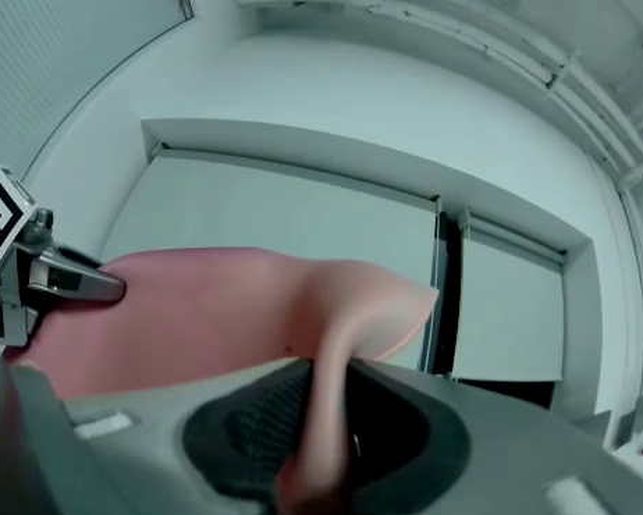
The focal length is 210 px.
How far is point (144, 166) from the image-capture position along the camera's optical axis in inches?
31.09

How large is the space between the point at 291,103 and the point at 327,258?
595mm

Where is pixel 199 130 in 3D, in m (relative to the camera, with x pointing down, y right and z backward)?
(-0.514, -0.499, -0.711)

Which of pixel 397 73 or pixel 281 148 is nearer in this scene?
pixel 281 148

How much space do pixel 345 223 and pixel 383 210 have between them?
0.148 meters

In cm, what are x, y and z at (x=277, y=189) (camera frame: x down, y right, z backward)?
(-24.4, -15.9, -73.2)

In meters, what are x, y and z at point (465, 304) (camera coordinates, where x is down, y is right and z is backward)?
(0.172, 0.523, -0.662)

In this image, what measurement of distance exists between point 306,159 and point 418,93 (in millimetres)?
614

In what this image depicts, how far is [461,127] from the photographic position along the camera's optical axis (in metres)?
0.685

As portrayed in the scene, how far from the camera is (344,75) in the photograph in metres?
0.768

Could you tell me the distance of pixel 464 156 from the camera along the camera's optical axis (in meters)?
0.624

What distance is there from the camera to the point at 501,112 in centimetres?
78.6

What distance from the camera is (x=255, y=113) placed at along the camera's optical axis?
65.9 centimetres

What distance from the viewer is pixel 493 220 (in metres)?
0.741

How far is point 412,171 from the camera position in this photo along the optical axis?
26.29 inches

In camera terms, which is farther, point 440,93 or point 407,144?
point 440,93

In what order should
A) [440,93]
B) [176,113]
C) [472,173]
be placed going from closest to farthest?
[472,173]
[176,113]
[440,93]

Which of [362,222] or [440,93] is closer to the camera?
[362,222]

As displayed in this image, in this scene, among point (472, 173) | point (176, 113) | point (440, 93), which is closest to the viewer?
point (472, 173)

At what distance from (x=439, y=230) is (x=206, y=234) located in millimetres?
828

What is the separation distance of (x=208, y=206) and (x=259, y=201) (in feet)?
0.646

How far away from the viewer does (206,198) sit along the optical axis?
0.721 meters

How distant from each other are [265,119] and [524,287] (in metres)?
1.244
